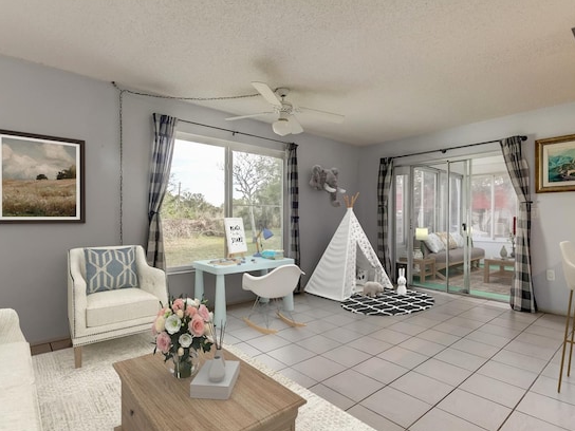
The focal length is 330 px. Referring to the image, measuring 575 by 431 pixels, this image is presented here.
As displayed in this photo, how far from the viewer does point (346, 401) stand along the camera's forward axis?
7.18ft

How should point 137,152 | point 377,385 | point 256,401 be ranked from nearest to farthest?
point 256,401 < point 377,385 < point 137,152

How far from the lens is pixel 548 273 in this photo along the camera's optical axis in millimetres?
4063

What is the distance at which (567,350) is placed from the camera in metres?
2.93

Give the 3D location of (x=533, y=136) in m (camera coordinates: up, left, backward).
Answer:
(1.01, -3.15, -4.16)

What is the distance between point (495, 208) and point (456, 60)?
333 centimetres

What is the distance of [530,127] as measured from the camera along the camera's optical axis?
4.18m

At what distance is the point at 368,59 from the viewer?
2866 millimetres

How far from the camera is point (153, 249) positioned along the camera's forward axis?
3681mm

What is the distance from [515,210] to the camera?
495 cm

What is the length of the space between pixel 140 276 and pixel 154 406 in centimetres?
211

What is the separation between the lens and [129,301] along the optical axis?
287 cm

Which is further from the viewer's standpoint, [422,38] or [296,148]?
[296,148]

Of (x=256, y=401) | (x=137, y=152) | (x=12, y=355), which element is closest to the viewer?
(x=256, y=401)

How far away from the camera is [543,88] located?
3.42 m

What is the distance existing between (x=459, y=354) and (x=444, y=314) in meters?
1.25

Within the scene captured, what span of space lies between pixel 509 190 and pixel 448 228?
1047mm

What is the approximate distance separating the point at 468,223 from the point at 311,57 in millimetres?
3662

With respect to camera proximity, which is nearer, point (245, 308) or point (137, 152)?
point (137, 152)

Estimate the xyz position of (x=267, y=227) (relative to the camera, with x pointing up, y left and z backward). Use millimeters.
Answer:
(-180, 284, -4989)

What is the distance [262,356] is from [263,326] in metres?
0.74

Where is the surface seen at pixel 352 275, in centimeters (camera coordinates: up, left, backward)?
(-86, -94, -477)
